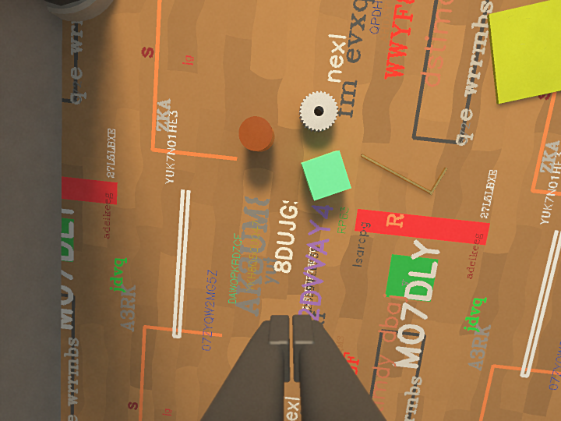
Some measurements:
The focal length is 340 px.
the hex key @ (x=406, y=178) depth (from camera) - 32 cm
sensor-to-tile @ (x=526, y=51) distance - 30 cm
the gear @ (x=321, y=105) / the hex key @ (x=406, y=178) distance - 11 cm
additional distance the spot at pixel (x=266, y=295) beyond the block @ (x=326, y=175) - 5 cm
